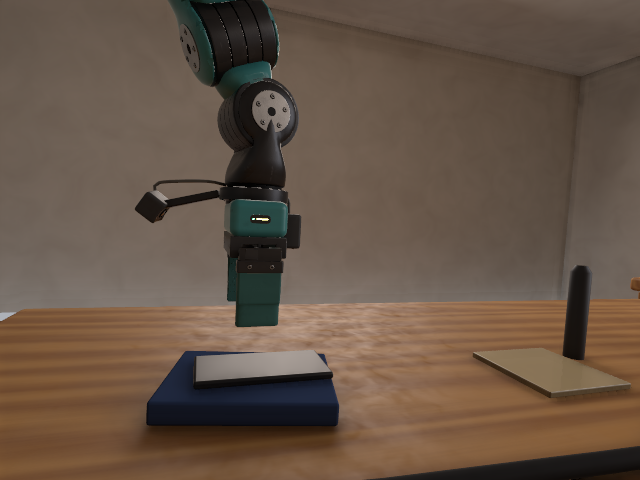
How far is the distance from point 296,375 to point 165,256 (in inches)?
144.65

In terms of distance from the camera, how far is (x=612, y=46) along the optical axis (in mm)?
4283

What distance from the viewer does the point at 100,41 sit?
11.308ft

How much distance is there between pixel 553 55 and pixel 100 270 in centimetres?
558.1

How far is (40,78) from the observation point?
131.14 inches

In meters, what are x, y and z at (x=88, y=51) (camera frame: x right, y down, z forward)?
(-2.086, -1.698, 3.424)

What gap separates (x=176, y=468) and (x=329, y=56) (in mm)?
4378

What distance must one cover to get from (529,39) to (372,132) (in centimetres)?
201.3

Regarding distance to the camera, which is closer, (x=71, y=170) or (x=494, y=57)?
(x=71, y=170)

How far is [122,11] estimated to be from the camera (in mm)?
3482

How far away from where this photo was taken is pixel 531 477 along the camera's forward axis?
0.276m

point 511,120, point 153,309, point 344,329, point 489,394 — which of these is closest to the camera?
point 489,394

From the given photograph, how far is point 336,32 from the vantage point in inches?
161.24

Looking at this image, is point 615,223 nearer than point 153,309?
No

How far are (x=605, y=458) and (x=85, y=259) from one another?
403.3 cm

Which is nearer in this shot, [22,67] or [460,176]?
[22,67]

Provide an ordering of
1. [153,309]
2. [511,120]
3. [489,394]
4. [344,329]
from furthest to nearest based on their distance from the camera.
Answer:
1. [511,120]
2. [153,309]
3. [344,329]
4. [489,394]

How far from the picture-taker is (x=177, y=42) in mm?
3637

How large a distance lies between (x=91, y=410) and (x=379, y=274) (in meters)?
4.210

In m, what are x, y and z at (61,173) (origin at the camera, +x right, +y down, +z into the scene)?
(-2.332, -0.600, 3.429)

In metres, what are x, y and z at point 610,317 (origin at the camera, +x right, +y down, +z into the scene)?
(0.662, 0.177, 0.867)

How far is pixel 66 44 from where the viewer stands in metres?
3.371

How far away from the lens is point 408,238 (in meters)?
4.537
